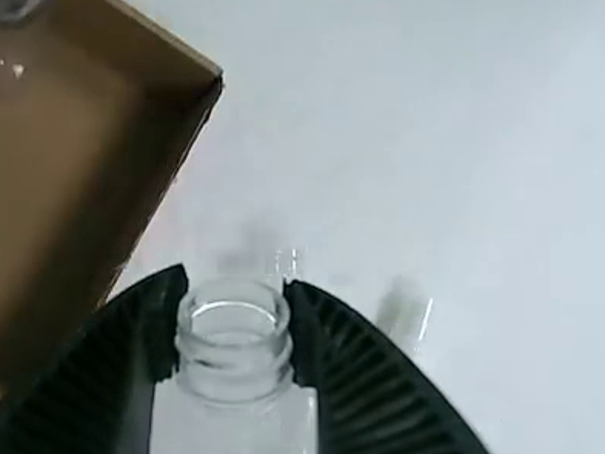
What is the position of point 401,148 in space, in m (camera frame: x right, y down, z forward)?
(0.061, -0.049, 0.434)

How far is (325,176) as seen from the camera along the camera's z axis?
1.345ft

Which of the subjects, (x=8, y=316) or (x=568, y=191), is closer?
(x=8, y=316)

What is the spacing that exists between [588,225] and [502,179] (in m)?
0.076

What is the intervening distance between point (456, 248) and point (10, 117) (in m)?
0.271

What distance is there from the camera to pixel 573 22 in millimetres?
511

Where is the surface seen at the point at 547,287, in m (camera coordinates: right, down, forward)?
(0.160, 0.039, 0.465)

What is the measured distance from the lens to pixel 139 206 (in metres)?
0.358

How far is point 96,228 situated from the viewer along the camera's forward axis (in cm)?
35.2

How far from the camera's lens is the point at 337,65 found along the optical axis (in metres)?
0.427

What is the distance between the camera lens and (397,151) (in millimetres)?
432

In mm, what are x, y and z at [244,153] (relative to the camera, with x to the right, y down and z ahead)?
(-33, -42, 392)

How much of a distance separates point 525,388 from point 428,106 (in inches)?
7.37

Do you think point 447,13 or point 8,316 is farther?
point 447,13

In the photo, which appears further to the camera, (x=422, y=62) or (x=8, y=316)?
(x=422, y=62)

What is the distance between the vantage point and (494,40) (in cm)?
47.9

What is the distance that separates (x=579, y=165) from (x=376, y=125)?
15.9 cm

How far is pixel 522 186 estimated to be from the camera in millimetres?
468

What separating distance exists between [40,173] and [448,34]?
27.7cm

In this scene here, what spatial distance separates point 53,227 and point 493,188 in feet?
0.902

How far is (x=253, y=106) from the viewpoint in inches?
15.70
